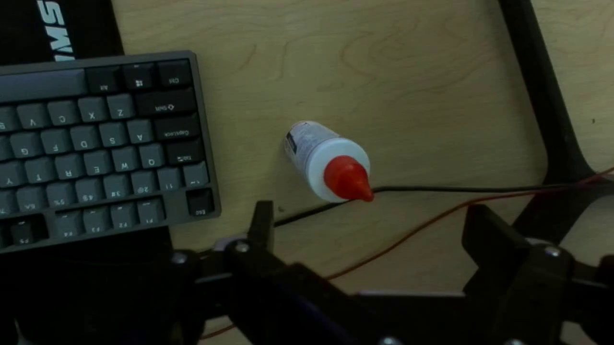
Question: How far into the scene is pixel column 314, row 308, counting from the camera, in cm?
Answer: roughly 8.1 cm

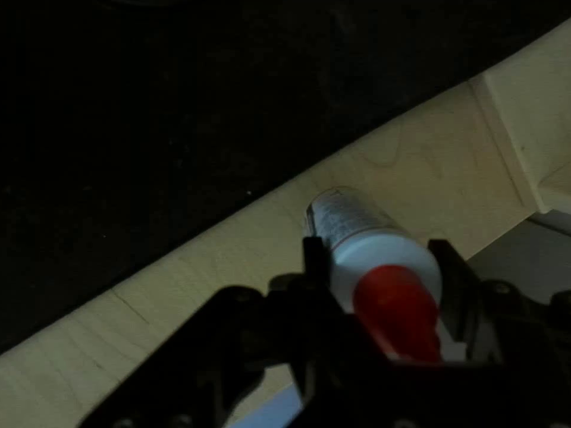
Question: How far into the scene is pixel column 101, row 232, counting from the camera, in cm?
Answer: roughly 23.1 cm

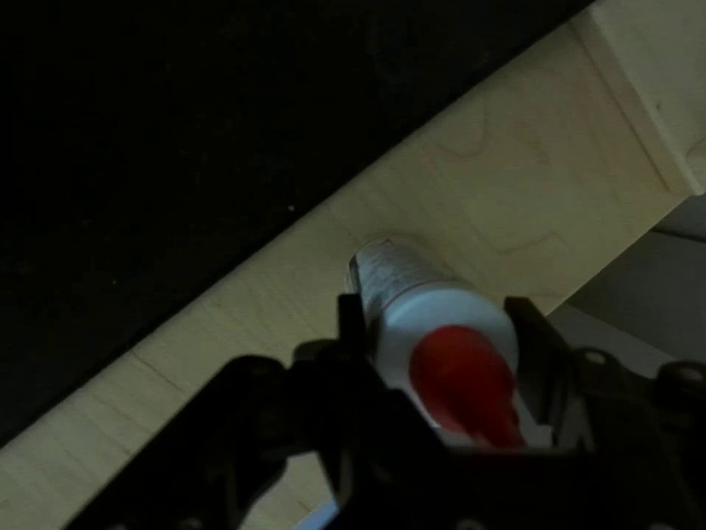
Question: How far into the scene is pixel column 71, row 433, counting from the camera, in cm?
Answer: roughly 23.1 cm

